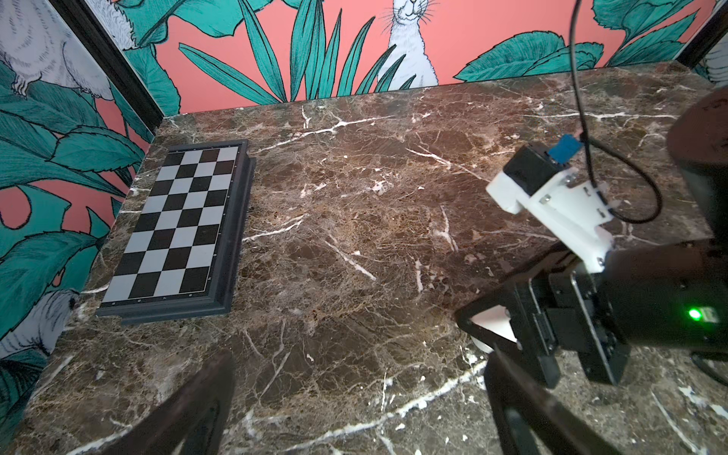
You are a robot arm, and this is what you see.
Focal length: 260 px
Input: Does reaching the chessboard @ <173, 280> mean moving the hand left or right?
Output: Left
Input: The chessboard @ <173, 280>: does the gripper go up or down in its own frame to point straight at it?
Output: Down
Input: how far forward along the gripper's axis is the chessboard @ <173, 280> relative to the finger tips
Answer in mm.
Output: 168 millimetres
